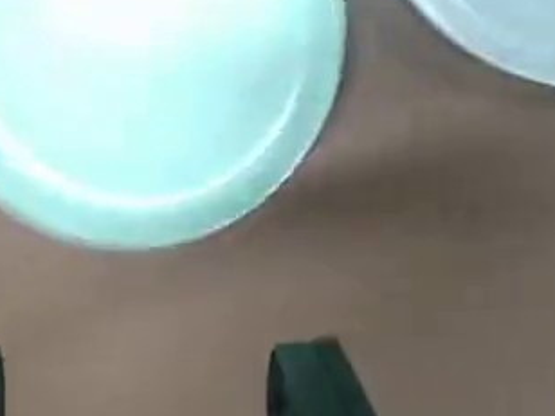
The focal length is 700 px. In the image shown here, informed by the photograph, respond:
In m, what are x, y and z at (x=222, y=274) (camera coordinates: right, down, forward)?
(-0.026, 0.030, 0.323)

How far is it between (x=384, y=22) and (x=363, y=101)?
33mm

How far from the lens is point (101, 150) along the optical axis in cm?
30.6

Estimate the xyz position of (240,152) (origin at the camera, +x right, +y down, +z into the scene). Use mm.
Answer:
(-16, -24, 302)

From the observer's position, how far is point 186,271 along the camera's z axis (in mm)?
324

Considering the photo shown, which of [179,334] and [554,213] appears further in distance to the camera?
[179,334]

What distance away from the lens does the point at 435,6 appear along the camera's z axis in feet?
0.890

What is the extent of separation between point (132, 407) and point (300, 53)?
192 millimetres

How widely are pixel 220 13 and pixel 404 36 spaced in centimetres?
7.6

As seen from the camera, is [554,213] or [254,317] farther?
[254,317]

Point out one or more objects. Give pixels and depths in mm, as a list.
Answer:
- round mint-green plate (125, 24): 290 mm

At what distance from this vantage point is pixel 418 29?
0.285m

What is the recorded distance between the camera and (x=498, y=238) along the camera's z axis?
30.8 cm

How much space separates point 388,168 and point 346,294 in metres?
0.060

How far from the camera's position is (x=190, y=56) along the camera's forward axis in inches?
11.49

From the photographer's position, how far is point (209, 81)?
29.4 cm

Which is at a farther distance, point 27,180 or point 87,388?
point 87,388

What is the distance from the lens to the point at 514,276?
0.313m
